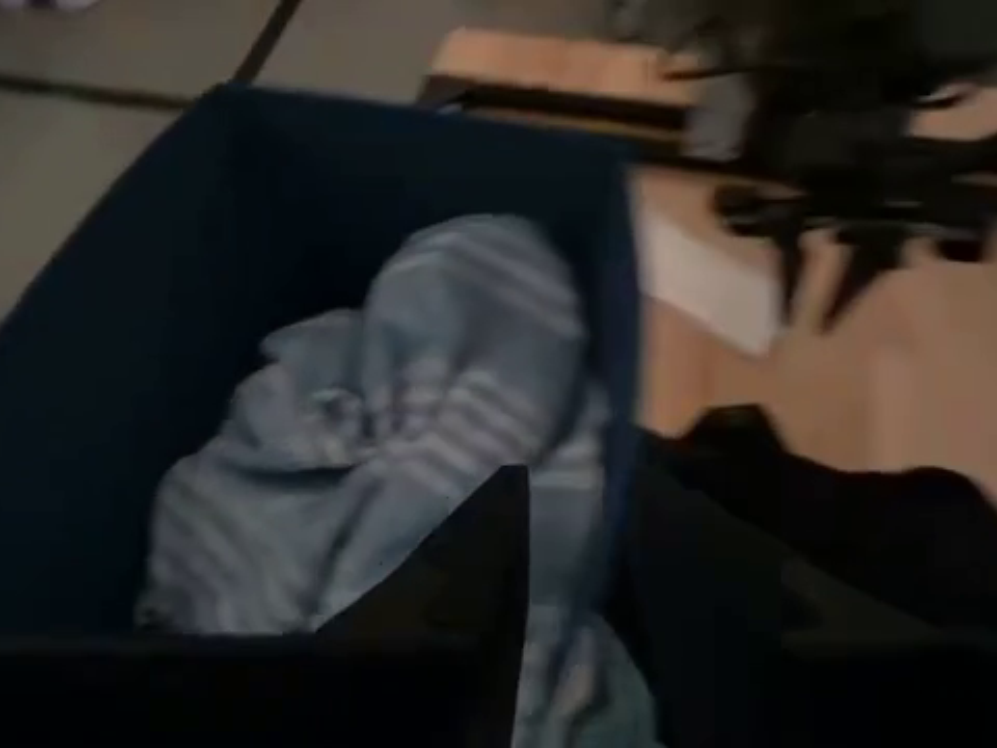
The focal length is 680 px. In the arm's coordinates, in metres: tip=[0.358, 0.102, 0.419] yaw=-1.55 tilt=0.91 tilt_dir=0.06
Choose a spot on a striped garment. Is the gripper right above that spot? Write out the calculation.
Striped garment: at (412, 395)
Where the gripper would land: (569, 730)
Gap right in the picture ~ -0.085 m
Gap up in the picture ~ 0.154 m
Picture right, in the arm's axes = (cos(yaw), sin(yaw)) = (cos(-1.55), sin(-1.55)) = (0.021, -1.000)
Picture up, in the arm's axes = (-sin(yaw), cos(yaw)) = (1.000, 0.021)
Move = gap right * picture right + gap up * picture up = -0.085 * (0.021, -1.000) + 0.154 * (1.000, 0.021) = (0.152, 0.088) m
New position = tip + move = (0.358, 0.102) + (0.152, 0.088) = (0.510, 0.190) m
Distance to move = sqrt(0.152**2 + 0.088**2) = 0.176 m
Lined up (within 0.02 m)? 0.176 >= 0.02, so no
